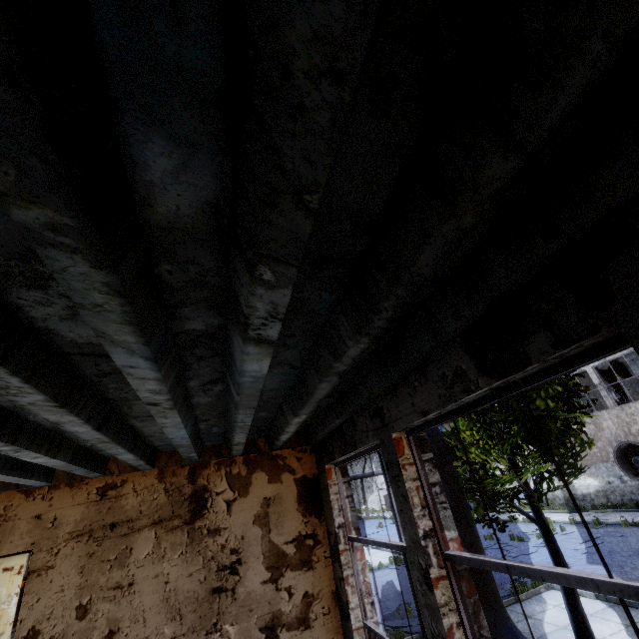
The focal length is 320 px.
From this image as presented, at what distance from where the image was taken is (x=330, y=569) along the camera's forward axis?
3945 millimetres

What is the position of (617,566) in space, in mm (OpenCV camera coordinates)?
(10363, 8592, 11109)

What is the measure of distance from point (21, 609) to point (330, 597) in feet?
10.4

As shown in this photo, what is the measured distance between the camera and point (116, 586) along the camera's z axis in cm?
340

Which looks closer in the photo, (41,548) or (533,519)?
(41,548)

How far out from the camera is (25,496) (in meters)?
3.58

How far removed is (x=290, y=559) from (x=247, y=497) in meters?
0.88

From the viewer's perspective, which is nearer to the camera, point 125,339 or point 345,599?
point 125,339

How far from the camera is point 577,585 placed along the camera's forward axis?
1324mm

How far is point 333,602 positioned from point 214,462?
2.18 m

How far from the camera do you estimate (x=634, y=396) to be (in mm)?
32812

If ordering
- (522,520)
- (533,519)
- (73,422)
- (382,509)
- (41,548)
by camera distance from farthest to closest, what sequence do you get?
(382,509) → (522,520) → (533,519) → (41,548) → (73,422)

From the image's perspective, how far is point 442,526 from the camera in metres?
2.21

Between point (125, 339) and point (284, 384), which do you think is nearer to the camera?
point (125, 339)

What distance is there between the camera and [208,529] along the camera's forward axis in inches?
151

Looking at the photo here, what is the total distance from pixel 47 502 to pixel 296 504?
2.85m

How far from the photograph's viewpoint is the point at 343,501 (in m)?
3.93

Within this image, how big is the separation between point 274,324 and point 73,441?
2.77 meters

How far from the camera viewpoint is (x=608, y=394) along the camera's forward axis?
1972 centimetres

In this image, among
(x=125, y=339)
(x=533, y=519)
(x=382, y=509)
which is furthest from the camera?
(x=382, y=509)

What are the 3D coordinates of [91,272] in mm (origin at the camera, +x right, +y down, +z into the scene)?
(-627, -130, 878)

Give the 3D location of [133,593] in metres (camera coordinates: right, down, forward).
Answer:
(-1.99, 2.92, 3.41)

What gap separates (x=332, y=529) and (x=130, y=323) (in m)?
3.85
